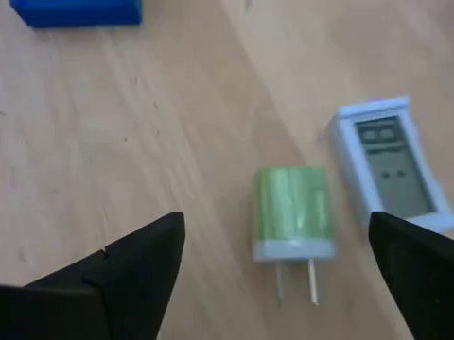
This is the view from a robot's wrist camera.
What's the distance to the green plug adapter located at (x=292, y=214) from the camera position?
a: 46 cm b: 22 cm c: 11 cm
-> c
